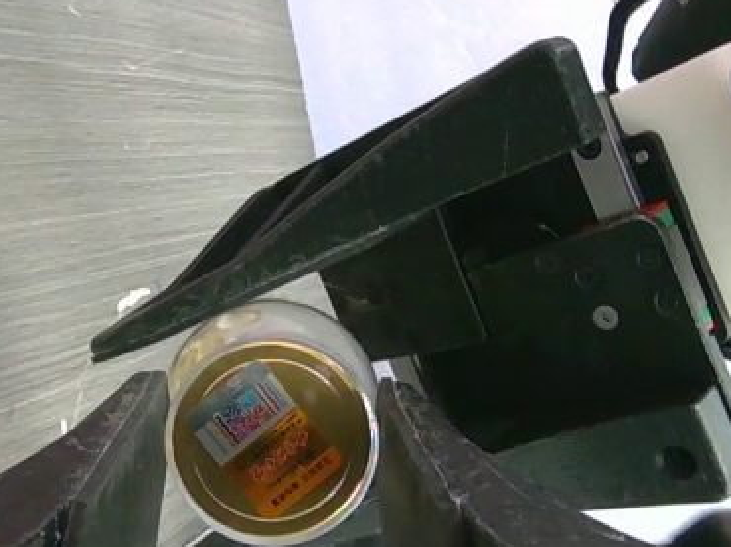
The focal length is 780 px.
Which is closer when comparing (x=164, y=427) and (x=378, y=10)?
(x=164, y=427)

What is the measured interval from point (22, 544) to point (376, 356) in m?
0.162

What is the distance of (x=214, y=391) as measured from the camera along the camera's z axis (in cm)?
13.9

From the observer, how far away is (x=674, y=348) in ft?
0.565

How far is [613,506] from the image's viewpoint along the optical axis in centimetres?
17.2

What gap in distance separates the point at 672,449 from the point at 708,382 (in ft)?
0.055

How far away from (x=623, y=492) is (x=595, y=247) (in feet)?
0.174

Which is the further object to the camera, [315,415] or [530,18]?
[530,18]

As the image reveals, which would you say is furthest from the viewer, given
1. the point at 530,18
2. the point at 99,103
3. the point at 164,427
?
the point at 530,18

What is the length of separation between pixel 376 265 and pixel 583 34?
48.8 cm

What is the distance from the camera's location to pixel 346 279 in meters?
0.223

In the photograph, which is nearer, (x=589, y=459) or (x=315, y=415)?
(x=315, y=415)

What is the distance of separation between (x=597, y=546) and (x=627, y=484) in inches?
4.15

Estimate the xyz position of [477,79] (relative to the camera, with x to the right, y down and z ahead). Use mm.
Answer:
(22, -39, 162)

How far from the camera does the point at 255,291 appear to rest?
17.0 cm

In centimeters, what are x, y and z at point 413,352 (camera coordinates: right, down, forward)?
(1.3, 2.2, 21.6)

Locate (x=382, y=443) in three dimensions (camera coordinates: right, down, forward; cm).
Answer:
(0.3, 2.9, 13.3)

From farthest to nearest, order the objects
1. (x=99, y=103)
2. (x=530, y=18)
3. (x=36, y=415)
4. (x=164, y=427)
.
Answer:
(x=530, y=18) → (x=99, y=103) → (x=36, y=415) → (x=164, y=427)

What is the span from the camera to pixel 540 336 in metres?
0.191

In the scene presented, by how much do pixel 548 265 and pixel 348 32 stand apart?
56.2cm

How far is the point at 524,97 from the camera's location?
0.159 meters

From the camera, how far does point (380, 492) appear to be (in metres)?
0.131

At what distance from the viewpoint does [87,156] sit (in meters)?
0.421
